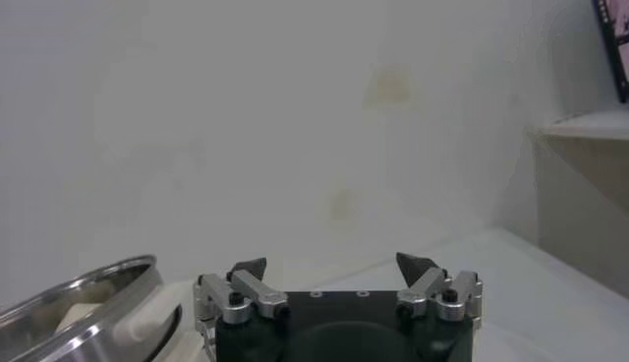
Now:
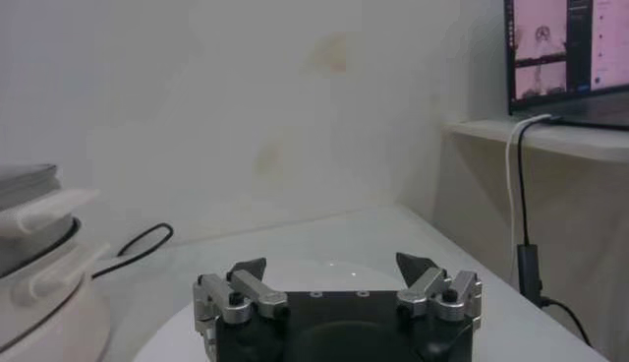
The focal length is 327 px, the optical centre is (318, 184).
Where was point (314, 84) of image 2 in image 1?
[378, 117]
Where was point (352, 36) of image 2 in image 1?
[409, 60]
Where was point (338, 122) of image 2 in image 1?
[410, 151]
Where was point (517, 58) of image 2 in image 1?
[618, 34]
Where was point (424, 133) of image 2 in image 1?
[511, 144]
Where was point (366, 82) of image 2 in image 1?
[433, 103]
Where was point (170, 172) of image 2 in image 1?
[250, 231]
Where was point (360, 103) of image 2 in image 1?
[430, 127]
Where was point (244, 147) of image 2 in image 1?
[316, 194]
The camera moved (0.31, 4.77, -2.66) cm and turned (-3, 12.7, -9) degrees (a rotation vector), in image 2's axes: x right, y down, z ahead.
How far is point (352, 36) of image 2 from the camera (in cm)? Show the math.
In image 1: (409, 60)
Lens distortion: small
With the camera's turn undone = (409, 60) rotated by (3, -12.7, 9) degrees = (355, 56)
Disparity in y = 56 − 36 = 20 px
Pixels from centre = 56 − 184 = -128 px
Depth = (focal length × move down − pixels from centre × move ahead) / disparity = (327 × 4.77 − (-128) × (-2.66)) / 20 = (1559.79 − 340.48) / 20 = 1219.31 / 20 = 61.0 cm
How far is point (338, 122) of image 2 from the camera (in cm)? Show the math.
In image 1: (410, 151)
Lens distortion: small
With the camera's turn undone = (410, 151) rotated by (3, -12.7, 9) degrees = (341, 144)
Disparity in y = 144 − 122 = 22 px
Pixels from centre = 144 − 184 = -40 px
Depth = (focal length × move down − pixels from centre × move ahead) / disparity = (327 × 4.77 − (-40) × (-2.66)) / 22 = (1559.79 − 106.4) / 22 = 1453.39 / 22 = 66.1 cm
